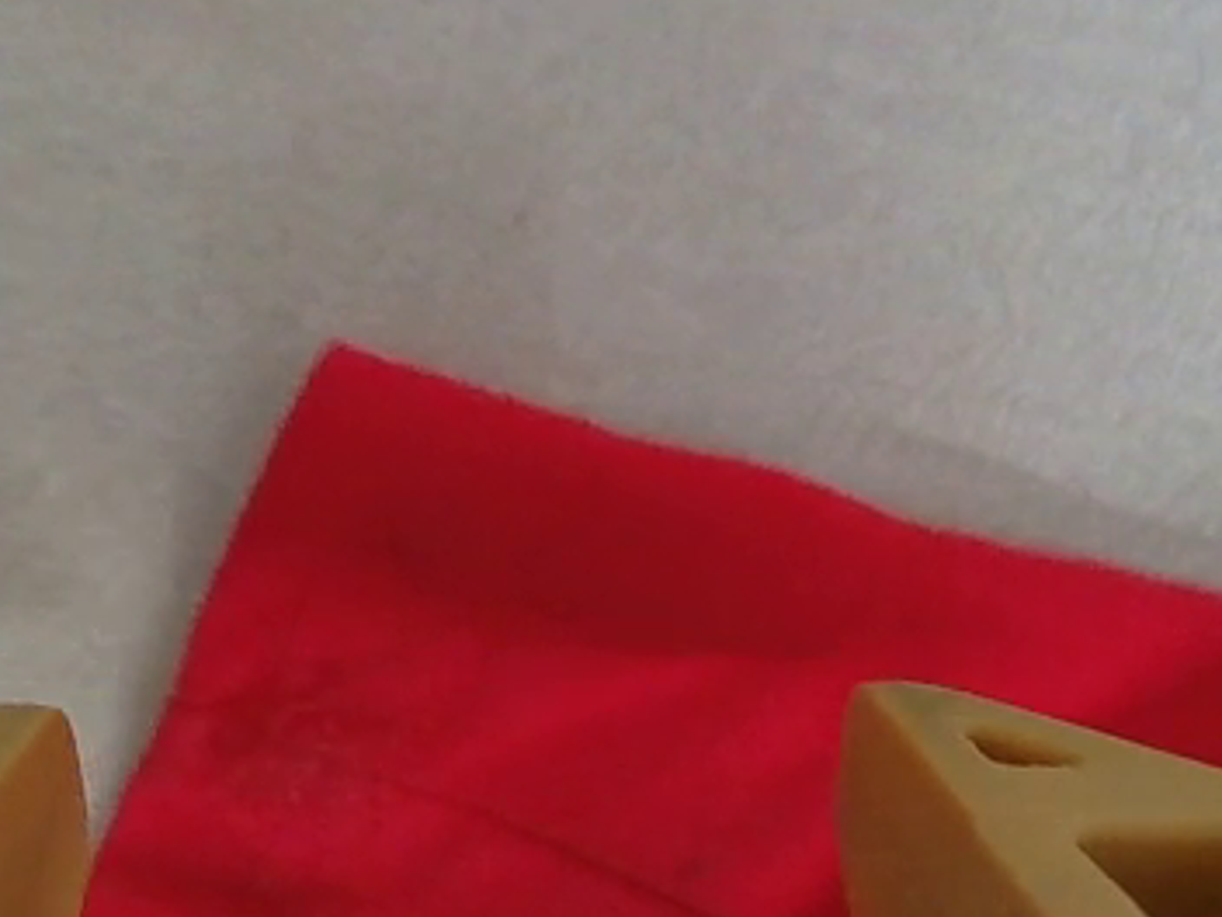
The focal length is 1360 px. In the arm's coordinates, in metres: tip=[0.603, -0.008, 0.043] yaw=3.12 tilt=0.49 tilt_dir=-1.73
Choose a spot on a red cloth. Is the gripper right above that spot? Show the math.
Red cloth: at (470, 824)
Where the gripper would land: (434, 688)
Gap right in the picture ≈ 0.002 m
Gap up in the picture ≈ -0.011 m
Picture right, in the arm's axes = (cos(yaw), sin(yaw)) = (cos(3.12), sin(3.12)) = (-1.000, 0.022)
Picture up, in the arm's axes = (-sin(yaw), cos(yaw)) = (-0.022, -1.000)
Move = gap right × picture right + gap up × picture up = 0.002 × (-1.000, 0.022) + (-0.011) × (-0.022, -1.000) = (-0.002, 0.011) m
Target = tip + move = (0.603, -0.008) + (-0.002, 0.011) = (0.601, 0.003) m
Distance to move = √((-0.002)² + 0.011²) = 0.011 m
Lined up (within 0.02 m)? 0.011 < 0.02, so yes
